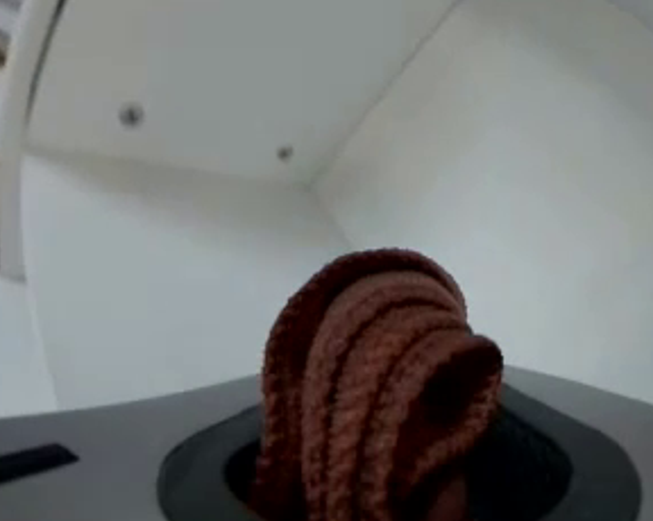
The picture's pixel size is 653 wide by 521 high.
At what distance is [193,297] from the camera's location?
19.5 centimetres

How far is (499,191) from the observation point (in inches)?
8.99

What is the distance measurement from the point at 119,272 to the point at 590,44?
1.101 feet

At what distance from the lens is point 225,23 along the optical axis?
0.170m

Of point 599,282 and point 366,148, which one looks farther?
point 366,148

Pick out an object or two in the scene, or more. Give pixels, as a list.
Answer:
- cloth [372, 399]

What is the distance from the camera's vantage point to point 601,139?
0.176 metres

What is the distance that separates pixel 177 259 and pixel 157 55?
11.6 cm

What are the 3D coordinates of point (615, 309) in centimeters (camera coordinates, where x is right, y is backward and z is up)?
(19.2, -18.5, -4.3)

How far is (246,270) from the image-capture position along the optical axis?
231mm

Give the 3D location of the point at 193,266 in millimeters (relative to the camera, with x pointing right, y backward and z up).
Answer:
(-79, -208, -5)

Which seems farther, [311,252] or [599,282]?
[311,252]

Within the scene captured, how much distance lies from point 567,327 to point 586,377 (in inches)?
1.59

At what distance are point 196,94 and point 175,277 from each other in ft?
0.368

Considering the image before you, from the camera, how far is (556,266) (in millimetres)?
209

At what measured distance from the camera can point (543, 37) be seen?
188mm

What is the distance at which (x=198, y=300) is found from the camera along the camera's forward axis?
7.75 inches
